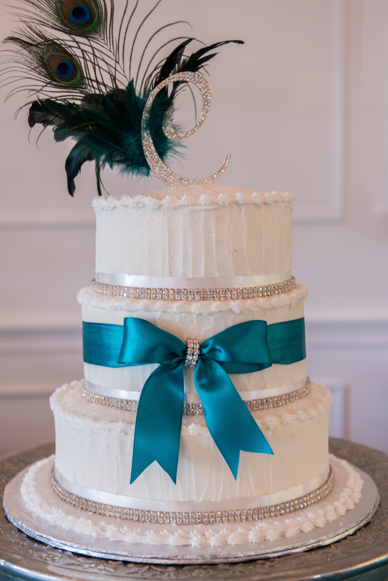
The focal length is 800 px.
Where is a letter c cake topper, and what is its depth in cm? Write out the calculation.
Pixel: (176, 135)
Edges: (173, 185), (181, 73)
Apparent size = sqrt((181 - 173)^2 + (185 - 73)^2) = 112 px
True size: about 13.5 cm
Distance from the camera = focal length * true size / apparent size = 800 * 13.5 / 112 = 96.4 cm
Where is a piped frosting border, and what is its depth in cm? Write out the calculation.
Pixel: (195, 531)
Edges: (34, 512), (353, 508)
Apparent size = sqrt((353 - 34)^2 + (512 - 508)^2) = 319 px
True size: about 34.4 cm
Distance from the camera = focal length * true size / apparent size = 800 * 34.4 / 319 = 86.3 cm
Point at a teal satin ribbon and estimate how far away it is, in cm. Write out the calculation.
Pixel: (207, 381)
Edges: (85, 361), (305, 355)
Apparent size = sqrt((305 - 85)^2 + (361 - 355)^2) = 220 px
True size: about 23.5 cm
Distance from the camera = focal length * true size / apparent size = 800 * 23.5 / 220 = 85.5 cm
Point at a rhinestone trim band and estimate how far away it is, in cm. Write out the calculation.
Pixel: (198, 515)
Edges: (65, 501), (330, 489)
Apparent size = sqrt((330 - 65)^2 + (501 - 489)^2) = 265 px
True size: about 29.0 cm
Distance from the camera = focal length * true size / apparent size = 800 * 29.0 / 265 = 87.5 cm
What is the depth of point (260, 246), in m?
0.895
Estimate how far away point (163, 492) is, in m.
0.864
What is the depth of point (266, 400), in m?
0.893
